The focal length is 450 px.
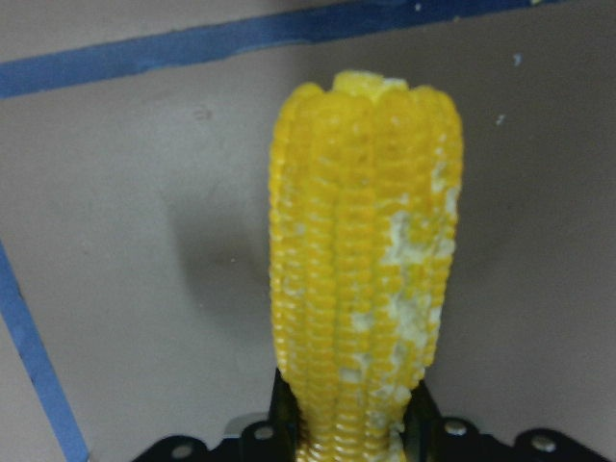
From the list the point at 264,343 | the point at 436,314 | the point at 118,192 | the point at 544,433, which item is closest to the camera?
the point at 544,433

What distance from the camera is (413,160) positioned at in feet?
0.35

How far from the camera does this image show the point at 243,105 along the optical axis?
151mm

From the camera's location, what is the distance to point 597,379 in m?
0.20

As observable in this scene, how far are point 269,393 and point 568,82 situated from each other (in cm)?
16.6

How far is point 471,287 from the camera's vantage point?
7.13 inches

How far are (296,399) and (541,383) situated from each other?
126 mm

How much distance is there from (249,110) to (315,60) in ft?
0.09

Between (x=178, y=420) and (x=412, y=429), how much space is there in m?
0.11

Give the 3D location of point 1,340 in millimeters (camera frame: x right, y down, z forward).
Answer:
(-120, 42, 171)

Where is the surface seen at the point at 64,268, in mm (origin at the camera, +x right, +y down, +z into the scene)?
(-92, 14, 164)

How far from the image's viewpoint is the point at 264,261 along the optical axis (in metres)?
0.17

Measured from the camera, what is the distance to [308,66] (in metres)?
0.15

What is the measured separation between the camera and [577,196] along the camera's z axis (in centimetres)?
17.2

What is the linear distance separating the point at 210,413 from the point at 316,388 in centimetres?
8.3

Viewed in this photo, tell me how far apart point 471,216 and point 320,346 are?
8.3cm

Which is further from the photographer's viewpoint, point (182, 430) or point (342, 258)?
point (182, 430)

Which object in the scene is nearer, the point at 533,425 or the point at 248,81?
the point at 248,81

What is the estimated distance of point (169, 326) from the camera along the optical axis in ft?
0.58

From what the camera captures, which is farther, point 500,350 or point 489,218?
point 500,350

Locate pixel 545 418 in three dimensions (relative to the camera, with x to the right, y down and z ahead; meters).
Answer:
(0.106, 0.087, 0.208)

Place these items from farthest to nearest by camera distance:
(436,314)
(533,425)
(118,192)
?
(533,425)
(118,192)
(436,314)

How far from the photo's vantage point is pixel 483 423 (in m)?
0.20
